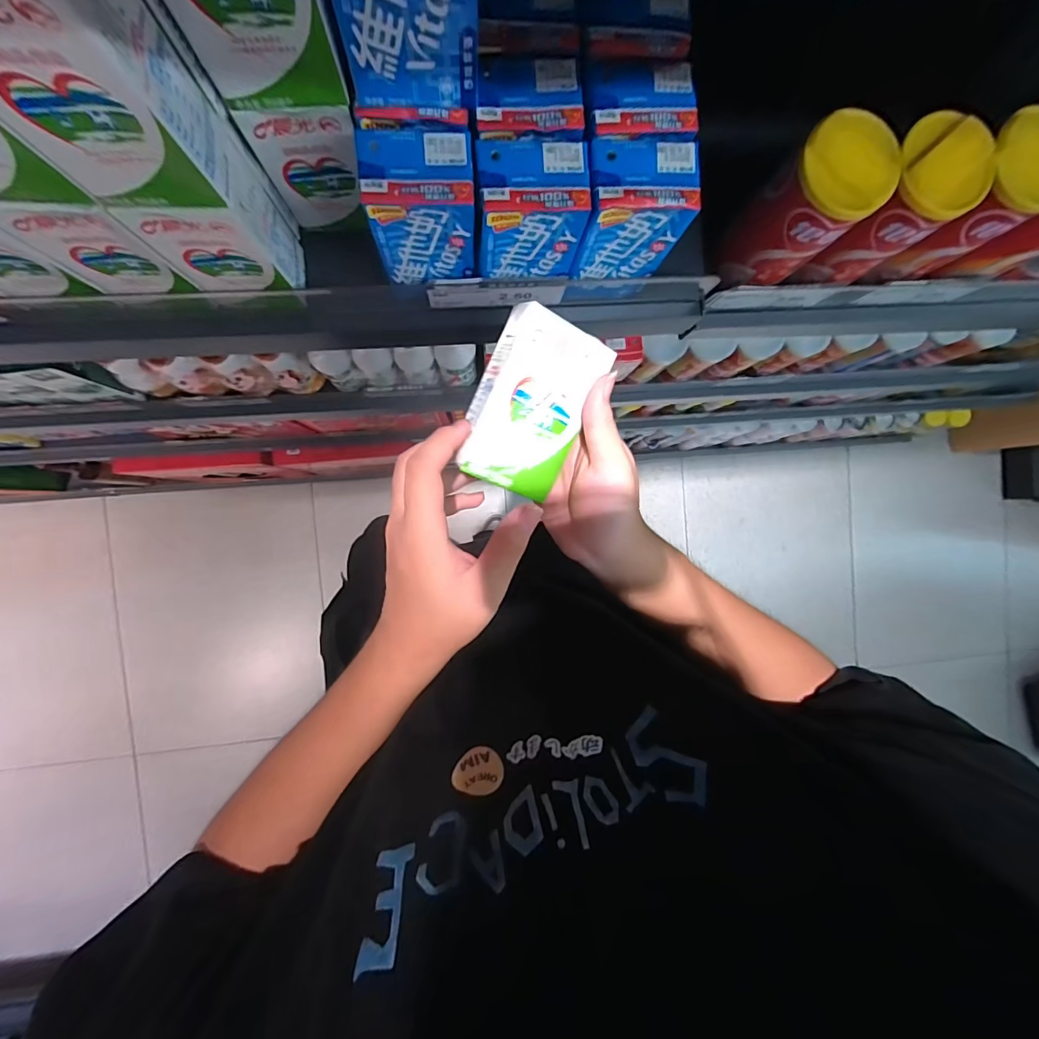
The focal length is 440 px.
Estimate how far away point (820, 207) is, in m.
0.298
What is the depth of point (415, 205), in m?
0.261
